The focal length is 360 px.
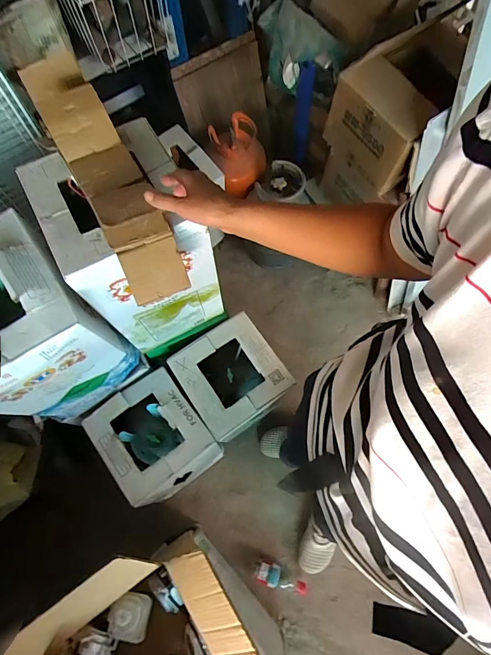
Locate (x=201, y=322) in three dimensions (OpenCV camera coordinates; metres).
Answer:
(-0.115, -0.013, 0.949)

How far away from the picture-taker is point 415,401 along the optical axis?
0.751ft

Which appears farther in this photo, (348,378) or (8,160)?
(8,160)

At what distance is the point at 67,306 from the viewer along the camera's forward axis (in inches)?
22.06

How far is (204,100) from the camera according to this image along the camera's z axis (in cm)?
131.4

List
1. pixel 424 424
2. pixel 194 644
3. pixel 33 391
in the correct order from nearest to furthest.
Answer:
pixel 424 424 → pixel 33 391 → pixel 194 644

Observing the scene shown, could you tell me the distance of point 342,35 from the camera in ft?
3.411

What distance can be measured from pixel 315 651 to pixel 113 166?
1.390 metres

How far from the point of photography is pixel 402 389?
0.239 m

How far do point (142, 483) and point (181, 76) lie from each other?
127.8cm

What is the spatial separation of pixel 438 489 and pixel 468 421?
0.174ft

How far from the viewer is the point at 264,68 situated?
55.68 inches

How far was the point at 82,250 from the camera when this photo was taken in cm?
55.6

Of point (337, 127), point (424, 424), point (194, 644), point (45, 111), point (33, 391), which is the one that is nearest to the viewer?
point (424, 424)

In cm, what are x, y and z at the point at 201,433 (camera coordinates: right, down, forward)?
(-10.9, 25.9, 87.4)

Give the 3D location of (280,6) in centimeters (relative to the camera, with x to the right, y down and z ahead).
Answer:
(9.6, -89.6, 100.0)

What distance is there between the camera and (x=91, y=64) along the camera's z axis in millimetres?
996

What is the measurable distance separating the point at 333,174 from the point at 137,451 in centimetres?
100.6

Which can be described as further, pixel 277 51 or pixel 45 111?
pixel 277 51

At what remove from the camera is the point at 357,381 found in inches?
15.11

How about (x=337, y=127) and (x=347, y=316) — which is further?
(x=347, y=316)

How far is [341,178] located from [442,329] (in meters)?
0.996

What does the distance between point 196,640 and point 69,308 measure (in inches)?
28.40
